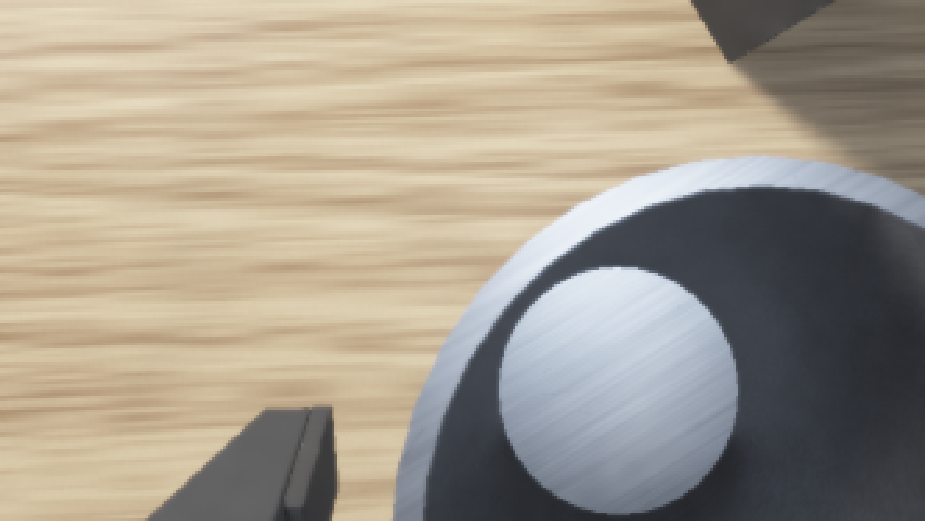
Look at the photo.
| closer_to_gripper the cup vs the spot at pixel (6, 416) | The cup. |
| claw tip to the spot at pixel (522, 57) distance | 4 inches. |
